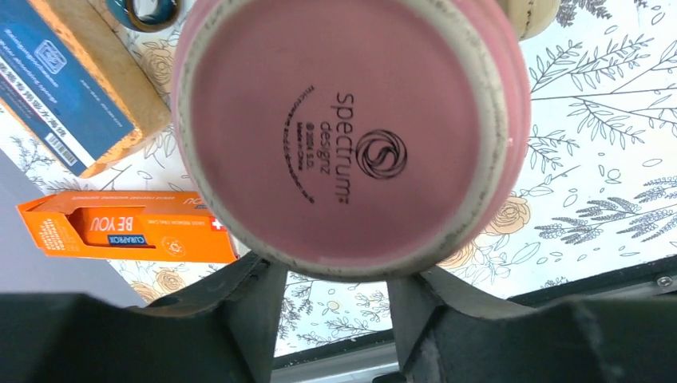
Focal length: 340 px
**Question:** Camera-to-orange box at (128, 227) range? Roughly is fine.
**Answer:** Estimated at 226 millimetres.

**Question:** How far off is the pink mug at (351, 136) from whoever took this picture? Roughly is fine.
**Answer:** 73 millimetres, roughly.

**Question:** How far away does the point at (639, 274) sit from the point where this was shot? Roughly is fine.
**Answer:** It's roughly 202 millimetres from the lens.

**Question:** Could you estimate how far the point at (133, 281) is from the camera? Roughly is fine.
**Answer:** I'd estimate 293 millimetres.

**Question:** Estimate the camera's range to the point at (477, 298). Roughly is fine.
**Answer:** It's roughly 78 millimetres from the lens.

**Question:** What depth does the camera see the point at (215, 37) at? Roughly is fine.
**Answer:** Roughly 69 millimetres from the viewpoint.

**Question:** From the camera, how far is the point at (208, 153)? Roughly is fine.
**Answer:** Around 80 millimetres.

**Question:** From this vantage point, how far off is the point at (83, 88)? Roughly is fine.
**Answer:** The camera is 178 millimetres from the point at (83, 88).

